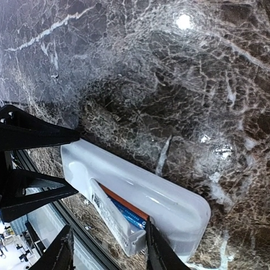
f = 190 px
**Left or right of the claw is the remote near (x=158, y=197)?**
right

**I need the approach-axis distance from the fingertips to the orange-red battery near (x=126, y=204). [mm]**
16mm

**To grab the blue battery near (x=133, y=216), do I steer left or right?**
right

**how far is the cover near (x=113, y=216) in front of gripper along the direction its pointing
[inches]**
0.4in

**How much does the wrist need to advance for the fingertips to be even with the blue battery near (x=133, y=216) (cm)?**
0.9cm

